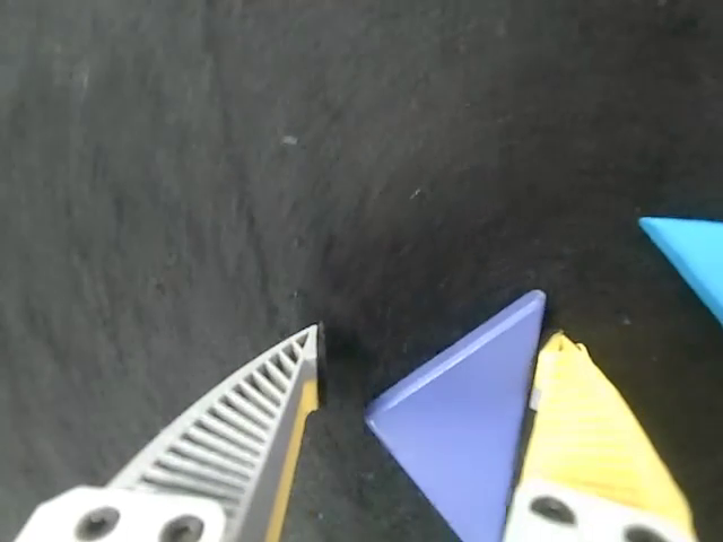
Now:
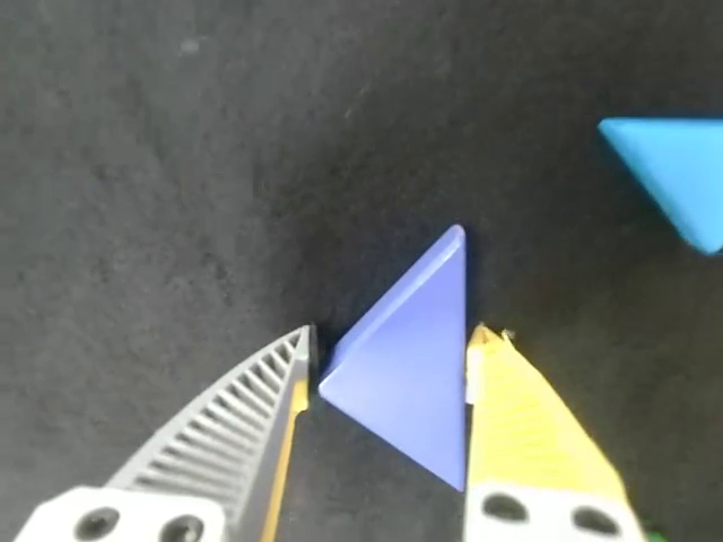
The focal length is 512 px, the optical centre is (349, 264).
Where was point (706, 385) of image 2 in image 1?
out of view
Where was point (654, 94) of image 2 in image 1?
[693, 198]
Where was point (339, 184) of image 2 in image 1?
[401, 258]
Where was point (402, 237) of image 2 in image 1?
[456, 313]
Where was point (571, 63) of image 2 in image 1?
[613, 167]
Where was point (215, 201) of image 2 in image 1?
[291, 265]
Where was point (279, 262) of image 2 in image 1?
[340, 326]
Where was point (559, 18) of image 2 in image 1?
[602, 130]
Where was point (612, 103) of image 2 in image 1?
[654, 204]
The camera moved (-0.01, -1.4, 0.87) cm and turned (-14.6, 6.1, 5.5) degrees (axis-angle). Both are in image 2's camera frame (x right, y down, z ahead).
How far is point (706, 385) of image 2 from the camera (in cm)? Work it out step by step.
Same point in image 1: out of view, so can't triangulate
Depth ≈ 11.5 cm
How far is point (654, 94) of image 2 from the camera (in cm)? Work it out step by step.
Same point in image 1: (693, 198)
Lens distortion: small
Corrected for the turn = (693, 198) rotated by (14.6, -6.1, -5.5) degrees = (627, 35)
Shift in y = 35 - 94 = -59 px
Pixels from centre = 35 - 264 = -229 px
Depth = (focal length * move down - pixels from centre * move ahead) / shift = (512 * (-1.4) - (-229) * 0.87) / (-59) = (-716.8 - (-199.23)) / (-59) = -517.57 / (-59) = 8.8 cm
